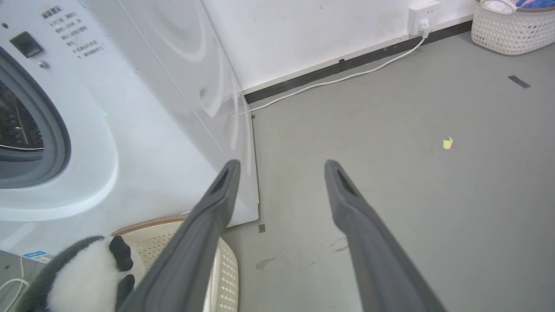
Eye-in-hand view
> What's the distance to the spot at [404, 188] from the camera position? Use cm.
48.5
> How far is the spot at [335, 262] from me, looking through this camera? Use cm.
42.5
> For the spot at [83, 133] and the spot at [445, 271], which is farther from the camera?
spot at [445, 271]
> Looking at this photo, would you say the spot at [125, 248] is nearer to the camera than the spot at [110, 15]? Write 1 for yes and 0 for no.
0
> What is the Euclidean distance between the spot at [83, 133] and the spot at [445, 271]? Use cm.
62.6
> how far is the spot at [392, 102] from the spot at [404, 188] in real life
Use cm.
30.6
